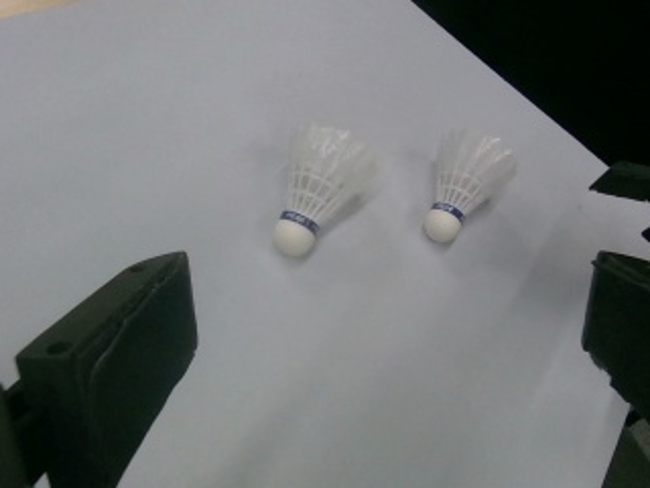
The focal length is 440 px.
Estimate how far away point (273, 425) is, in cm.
23.1
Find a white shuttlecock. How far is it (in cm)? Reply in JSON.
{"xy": [476, 159], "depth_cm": 31.8}
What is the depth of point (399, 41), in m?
0.44
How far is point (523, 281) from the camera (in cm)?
33.9
